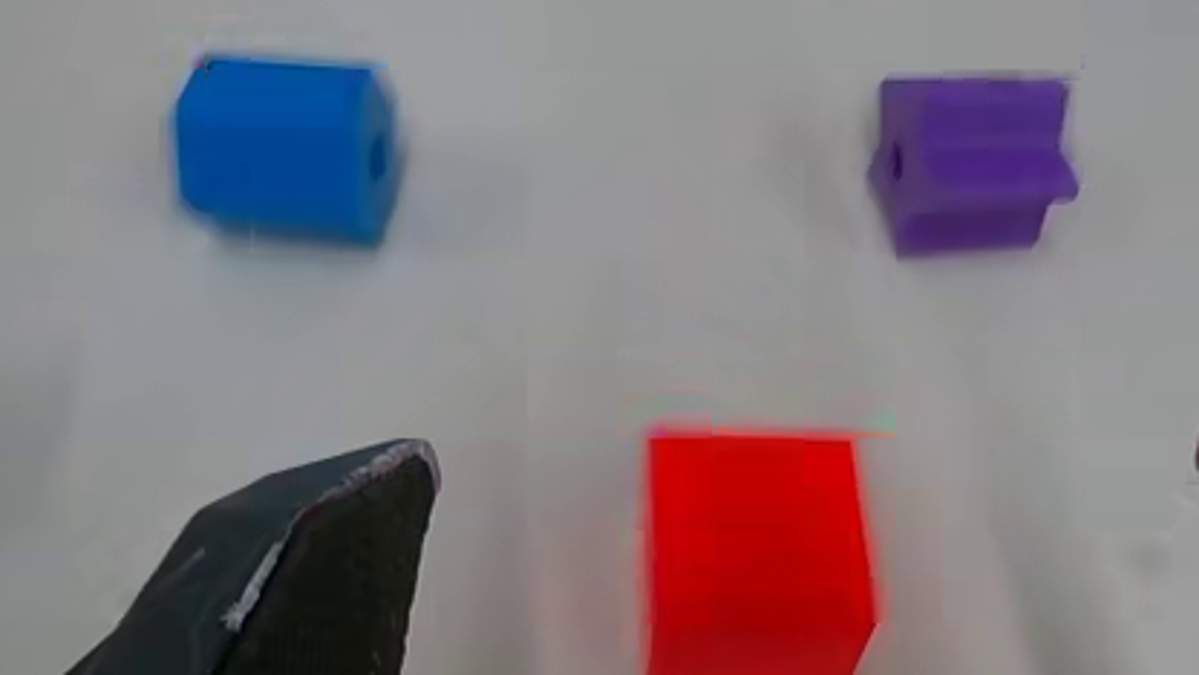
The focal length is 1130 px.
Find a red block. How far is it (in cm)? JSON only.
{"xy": [759, 563], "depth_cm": 15.2}
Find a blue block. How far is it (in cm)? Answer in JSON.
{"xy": [286, 151], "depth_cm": 19.7}
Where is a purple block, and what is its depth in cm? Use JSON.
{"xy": [969, 162], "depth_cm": 21.1}
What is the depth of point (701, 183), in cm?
23.2
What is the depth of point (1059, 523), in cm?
18.7
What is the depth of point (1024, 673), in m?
0.170
